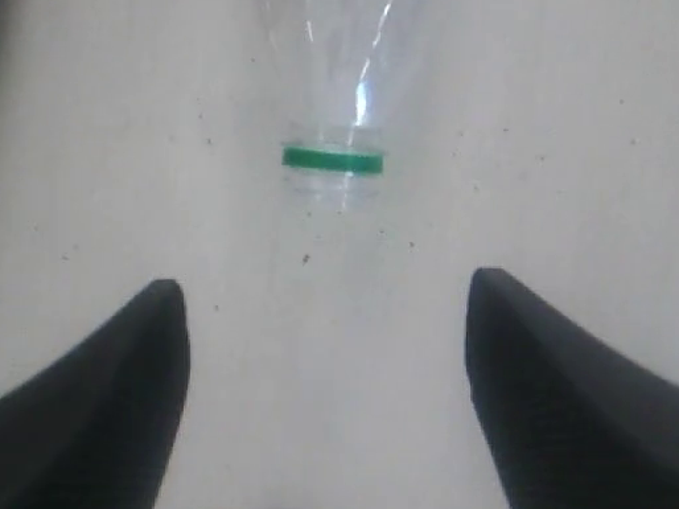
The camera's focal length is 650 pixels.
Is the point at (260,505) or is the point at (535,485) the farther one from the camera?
the point at (260,505)

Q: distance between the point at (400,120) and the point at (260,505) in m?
around 0.153 m

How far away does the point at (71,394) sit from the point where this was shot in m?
around 0.082 m

